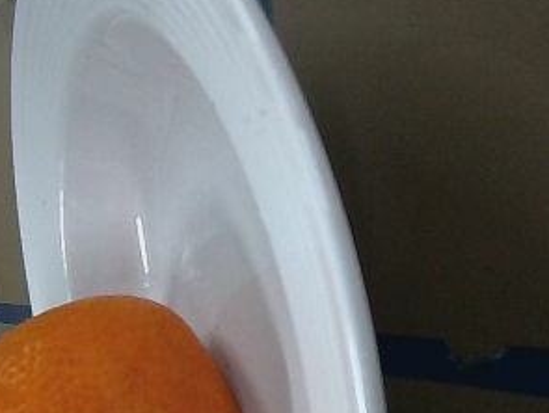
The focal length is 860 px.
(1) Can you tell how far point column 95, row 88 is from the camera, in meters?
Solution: 0.233 meters
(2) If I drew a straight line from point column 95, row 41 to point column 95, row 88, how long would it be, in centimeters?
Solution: 1.5 centimeters
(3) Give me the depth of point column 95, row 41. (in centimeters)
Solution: 22.2 centimeters
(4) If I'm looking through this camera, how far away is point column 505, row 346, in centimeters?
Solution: 16.9 centimeters
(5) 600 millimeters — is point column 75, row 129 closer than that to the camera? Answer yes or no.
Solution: Yes
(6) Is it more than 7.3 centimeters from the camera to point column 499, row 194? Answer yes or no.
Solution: Yes
